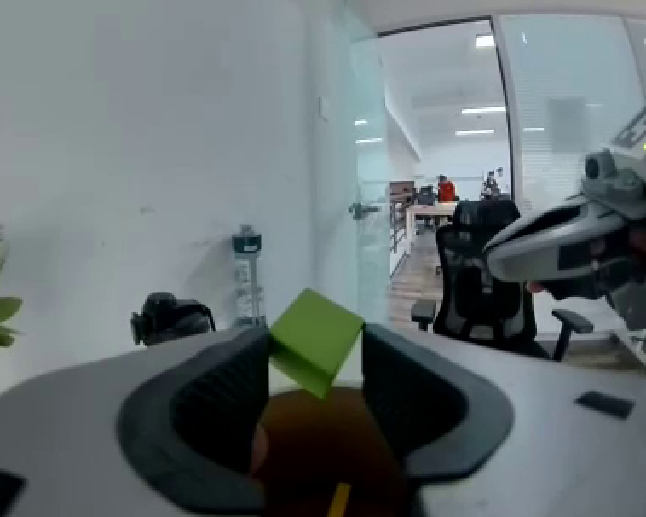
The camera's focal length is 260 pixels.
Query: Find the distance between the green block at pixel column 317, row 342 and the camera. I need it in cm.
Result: 10.6 cm
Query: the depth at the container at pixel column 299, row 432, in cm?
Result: 21.5 cm
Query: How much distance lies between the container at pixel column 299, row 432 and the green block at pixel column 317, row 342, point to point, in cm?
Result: 16.3 cm
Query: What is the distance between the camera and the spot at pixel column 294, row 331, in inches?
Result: 4.2 in
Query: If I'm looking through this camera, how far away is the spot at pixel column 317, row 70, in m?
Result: 0.858 m
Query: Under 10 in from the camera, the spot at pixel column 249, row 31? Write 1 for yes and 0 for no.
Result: 0
